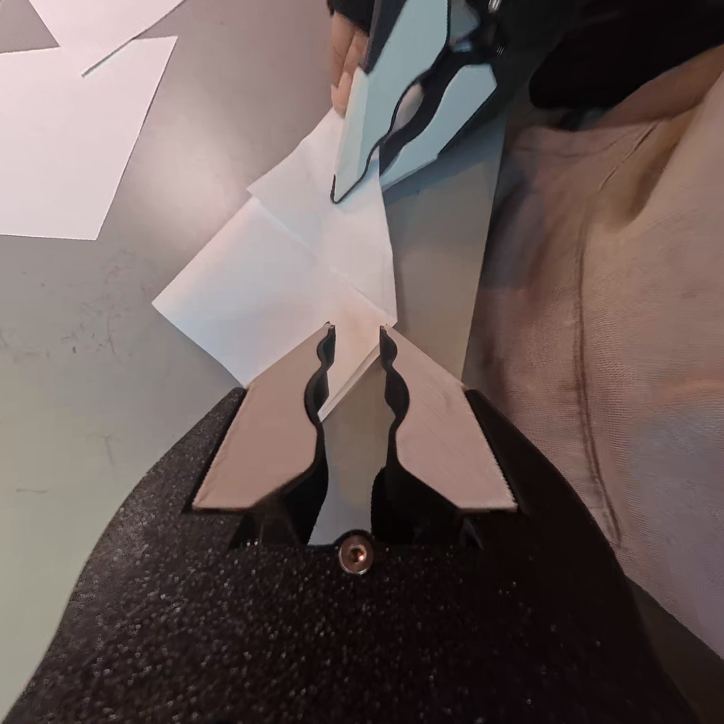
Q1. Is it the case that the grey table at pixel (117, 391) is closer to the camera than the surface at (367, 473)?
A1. no

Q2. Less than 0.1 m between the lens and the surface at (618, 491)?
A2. no

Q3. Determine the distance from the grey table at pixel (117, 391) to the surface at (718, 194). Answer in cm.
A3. around 31.7 cm

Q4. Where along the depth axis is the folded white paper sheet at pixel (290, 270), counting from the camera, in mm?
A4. around 202 mm

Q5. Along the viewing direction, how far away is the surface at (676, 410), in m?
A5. around 0.113 m

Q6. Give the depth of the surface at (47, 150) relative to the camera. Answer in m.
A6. around 0.274 m

